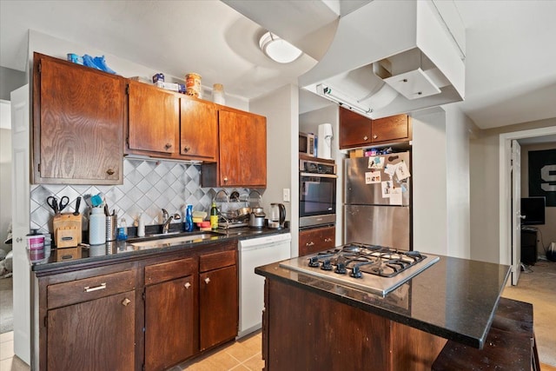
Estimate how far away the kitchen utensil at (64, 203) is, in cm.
196.0
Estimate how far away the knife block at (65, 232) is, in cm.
183.2
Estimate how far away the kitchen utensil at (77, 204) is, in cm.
195.7
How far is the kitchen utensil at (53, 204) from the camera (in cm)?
189.4
